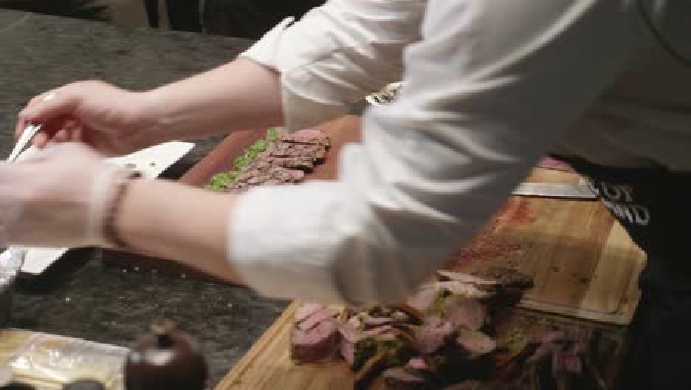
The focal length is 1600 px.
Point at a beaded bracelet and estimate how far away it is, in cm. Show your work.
Location: (115, 209)
Edges: (109, 243), (124, 173)
Apparent size = sqrt((124 - 109)^2 + (243 - 173)^2) = 72 px
Actual size ≈ 7.0 cm
Depth = focal length * actual size / apparent size = 1600 * 7.0 / 72 = 155.6 cm
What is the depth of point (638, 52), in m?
1.504
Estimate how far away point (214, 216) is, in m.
1.563
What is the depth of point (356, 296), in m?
1.566
